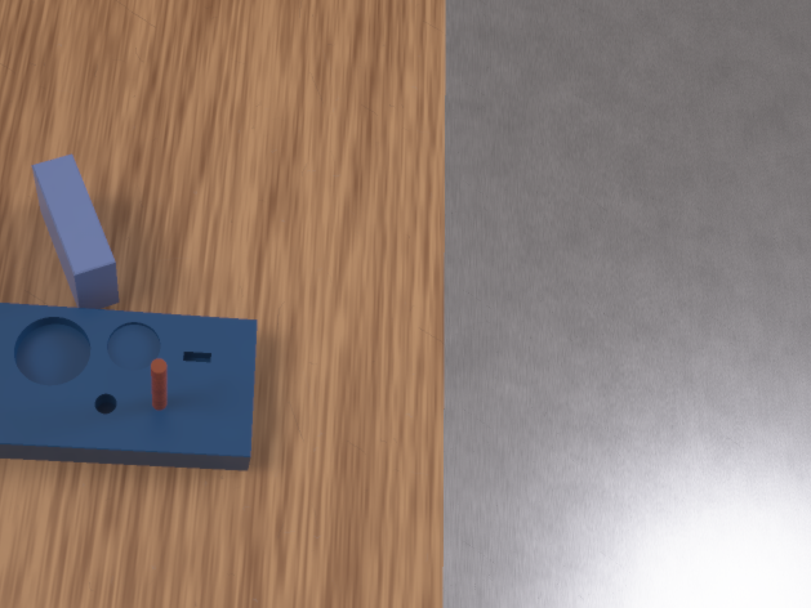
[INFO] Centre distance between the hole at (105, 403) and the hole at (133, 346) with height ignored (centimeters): 3
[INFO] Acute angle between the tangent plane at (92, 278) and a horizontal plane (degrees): 90
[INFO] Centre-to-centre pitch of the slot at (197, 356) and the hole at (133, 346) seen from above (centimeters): 3
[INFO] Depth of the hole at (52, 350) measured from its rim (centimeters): 1
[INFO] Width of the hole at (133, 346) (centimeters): 3
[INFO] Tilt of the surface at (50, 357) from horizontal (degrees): 0
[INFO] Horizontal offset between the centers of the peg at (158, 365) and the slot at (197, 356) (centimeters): 3
